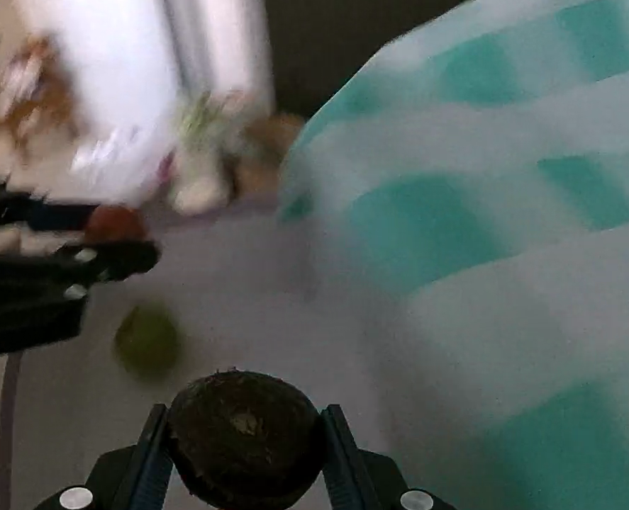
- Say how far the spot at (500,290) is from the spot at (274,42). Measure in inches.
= 42.1
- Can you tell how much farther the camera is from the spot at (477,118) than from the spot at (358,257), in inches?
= 2.5
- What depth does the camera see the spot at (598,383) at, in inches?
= 6.1
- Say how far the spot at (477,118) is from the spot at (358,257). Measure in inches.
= 5.9
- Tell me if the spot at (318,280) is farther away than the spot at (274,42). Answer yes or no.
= No.
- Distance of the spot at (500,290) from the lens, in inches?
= 7.5
